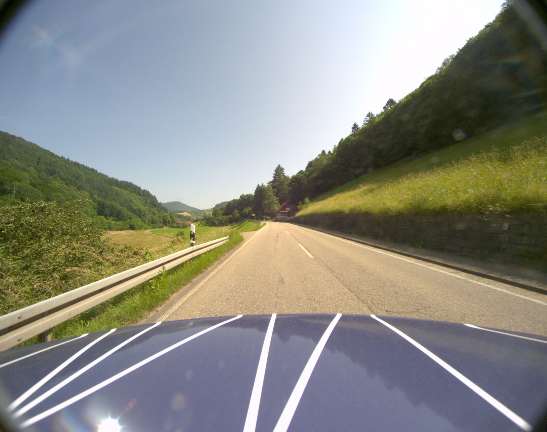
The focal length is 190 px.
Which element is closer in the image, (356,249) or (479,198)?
(479,198)

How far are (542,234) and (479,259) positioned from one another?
164 cm

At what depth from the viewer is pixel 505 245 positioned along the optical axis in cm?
569

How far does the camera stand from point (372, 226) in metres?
13.6

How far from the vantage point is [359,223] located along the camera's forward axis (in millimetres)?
15709

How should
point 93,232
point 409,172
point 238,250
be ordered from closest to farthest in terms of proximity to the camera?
point 93,232
point 238,250
point 409,172

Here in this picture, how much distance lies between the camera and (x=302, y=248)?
10.4 metres

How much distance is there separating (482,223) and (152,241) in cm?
9012

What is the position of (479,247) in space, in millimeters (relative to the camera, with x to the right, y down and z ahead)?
(6784, 963, 6370)

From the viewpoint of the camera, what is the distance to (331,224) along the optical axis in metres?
23.3

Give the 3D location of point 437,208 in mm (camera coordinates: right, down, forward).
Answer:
(6929, -387, 8161)

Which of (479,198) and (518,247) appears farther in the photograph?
(479,198)

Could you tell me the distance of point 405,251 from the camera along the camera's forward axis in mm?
8661

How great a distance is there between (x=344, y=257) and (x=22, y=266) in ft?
31.2

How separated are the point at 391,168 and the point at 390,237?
69570 mm

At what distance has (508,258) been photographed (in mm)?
5563

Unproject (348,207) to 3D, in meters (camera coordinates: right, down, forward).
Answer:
(7.41, -1.08, 19.38)

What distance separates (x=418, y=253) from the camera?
832 centimetres

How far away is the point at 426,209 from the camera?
892cm

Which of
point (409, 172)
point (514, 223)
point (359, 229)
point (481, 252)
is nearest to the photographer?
point (514, 223)

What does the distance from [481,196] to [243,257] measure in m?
9.11

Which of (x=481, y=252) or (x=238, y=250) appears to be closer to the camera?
(x=481, y=252)

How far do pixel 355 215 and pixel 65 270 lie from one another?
1708 cm
